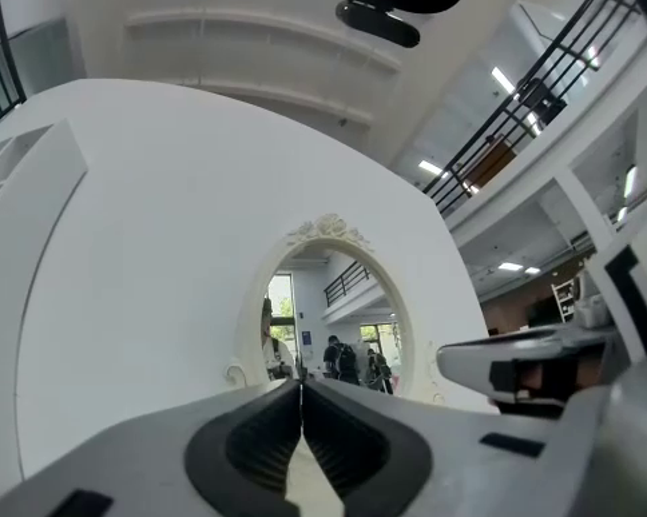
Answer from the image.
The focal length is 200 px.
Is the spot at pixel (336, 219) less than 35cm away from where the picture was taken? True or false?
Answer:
False.
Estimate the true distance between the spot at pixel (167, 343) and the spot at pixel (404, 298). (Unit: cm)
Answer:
Roughly 70.0cm.
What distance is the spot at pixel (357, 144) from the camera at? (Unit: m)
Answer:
Roughly 4.700m.
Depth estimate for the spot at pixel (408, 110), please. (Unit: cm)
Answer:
Roughly 385.1cm.
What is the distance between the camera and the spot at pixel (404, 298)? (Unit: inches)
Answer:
Roughly 25.3in.
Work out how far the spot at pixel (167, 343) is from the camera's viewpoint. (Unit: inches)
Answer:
Roughly 14.6in.
